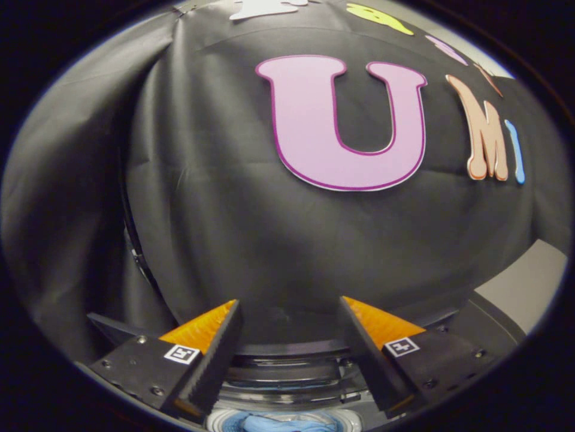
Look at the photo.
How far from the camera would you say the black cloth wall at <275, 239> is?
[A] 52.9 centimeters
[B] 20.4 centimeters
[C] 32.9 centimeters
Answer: [C] 32.9 centimeters
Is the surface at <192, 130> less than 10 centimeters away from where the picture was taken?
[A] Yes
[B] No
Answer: [B] No
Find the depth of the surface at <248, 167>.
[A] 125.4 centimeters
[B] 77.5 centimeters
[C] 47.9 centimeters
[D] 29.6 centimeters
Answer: [D] 29.6 centimeters
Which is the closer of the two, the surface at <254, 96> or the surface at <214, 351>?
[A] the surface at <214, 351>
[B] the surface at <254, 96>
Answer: [A] the surface at <214, 351>
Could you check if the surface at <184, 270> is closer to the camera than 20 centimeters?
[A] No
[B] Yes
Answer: [A] No
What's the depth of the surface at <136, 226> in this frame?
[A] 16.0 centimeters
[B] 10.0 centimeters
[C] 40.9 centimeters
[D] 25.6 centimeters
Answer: [D] 25.6 centimeters
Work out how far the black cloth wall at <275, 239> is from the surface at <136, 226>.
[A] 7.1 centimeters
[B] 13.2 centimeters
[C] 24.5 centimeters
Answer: [C] 24.5 centimeters
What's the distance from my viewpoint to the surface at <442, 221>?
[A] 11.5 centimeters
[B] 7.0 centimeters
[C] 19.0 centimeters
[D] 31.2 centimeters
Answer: [D] 31.2 centimeters
